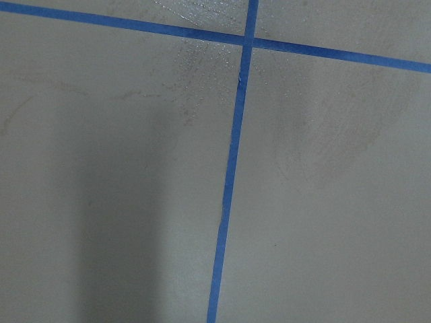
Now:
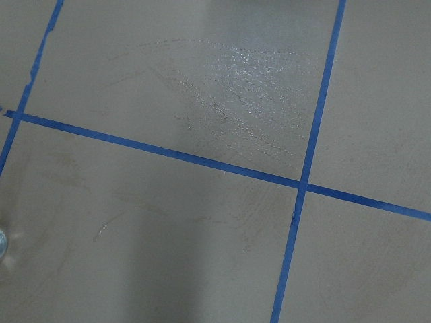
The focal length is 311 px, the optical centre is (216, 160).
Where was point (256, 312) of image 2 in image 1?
[206, 192]
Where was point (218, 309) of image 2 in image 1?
[162, 195]
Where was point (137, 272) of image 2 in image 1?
[60, 165]
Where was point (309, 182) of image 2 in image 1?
[255, 36]
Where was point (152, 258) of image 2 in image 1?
[76, 146]
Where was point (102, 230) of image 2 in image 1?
[8, 121]
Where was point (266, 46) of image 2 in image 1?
out of view
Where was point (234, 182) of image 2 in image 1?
[164, 44]
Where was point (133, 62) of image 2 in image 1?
out of view
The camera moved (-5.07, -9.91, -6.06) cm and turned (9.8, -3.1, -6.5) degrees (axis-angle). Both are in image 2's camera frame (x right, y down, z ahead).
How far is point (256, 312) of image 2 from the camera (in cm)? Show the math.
Same point in image 1: (206, 192)
Lens distortion: small
With the camera's turn undone = (206, 192) rotated by (-9.8, 3.1, 6.5) degrees = (216, 247)
Parallax in y = 247 − 312 = -65 px
Pixels from centre = 247 − 160 = 87 px
Depth = (focal length × move down − pixels from centre × move ahead) / parallax = (311 × (-9.91) − 87 × (-6.06)) / (-65) = (-3082.01 − (-527.22)) / (-65) = -2554.79 / (-65) = 39.3 cm
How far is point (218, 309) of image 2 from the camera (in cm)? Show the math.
Same point in image 1: (162, 195)
Lens distortion: small
With the camera's turn undone = (162, 195) rotated by (-9.8, 3.1, 6.5) degrees = (171, 244)
Parallax in y = 244 − 309 = -65 px
Pixels from centre = 244 − 160 = 84 px
Depth = (focal length × move down − pixels from centre × move ahead) / parallax = (311 × (-9.91) − 84 × (-6.06)) / (-65) = (-3082.01 − (-509.04)) / (-65) = -2572.97 / (-65) = 39.6 cm
